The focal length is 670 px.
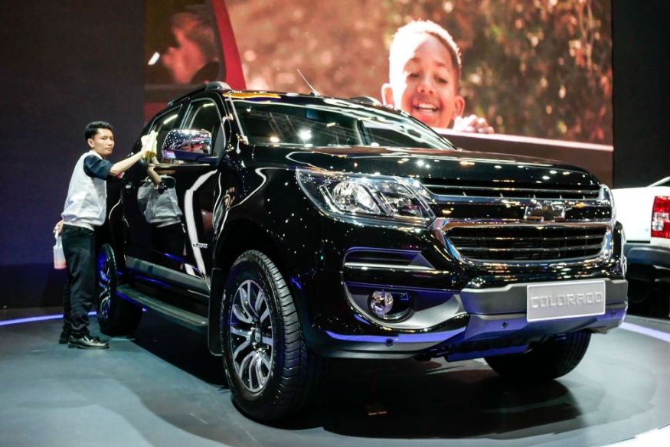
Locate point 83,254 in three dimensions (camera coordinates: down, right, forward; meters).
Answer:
(0.20, -1.64, 4.37)

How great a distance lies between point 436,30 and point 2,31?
4.49m

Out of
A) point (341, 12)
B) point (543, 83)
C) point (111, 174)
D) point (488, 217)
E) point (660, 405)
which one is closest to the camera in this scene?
point (488, 217)

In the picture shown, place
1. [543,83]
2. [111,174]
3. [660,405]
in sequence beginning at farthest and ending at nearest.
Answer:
[543,83]
[111,174]
[660,405]

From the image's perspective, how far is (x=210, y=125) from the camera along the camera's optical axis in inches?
149

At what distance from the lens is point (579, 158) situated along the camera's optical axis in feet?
28.9

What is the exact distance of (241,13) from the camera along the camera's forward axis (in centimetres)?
645

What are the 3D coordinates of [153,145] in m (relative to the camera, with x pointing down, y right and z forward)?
(-0.50, -1.16, 4.32)

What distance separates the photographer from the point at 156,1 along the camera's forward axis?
6182 millimetres

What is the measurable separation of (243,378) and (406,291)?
931mm

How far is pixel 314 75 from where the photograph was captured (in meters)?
6.86

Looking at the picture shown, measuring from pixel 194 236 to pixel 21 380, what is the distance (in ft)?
4.01

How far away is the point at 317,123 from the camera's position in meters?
3.61

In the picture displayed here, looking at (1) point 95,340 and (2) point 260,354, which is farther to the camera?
(1) point 95,340

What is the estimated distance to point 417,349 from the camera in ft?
8.04

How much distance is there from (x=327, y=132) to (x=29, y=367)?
218 cm

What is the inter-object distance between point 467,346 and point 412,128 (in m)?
1.75

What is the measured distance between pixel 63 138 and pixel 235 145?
3.34m

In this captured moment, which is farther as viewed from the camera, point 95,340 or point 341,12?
point 341,12

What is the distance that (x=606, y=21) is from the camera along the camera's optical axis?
914cm

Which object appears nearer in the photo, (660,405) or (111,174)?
(660,405)

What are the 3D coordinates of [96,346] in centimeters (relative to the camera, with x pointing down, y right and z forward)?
(80, -155, 438)

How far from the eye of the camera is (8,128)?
571 centimetres
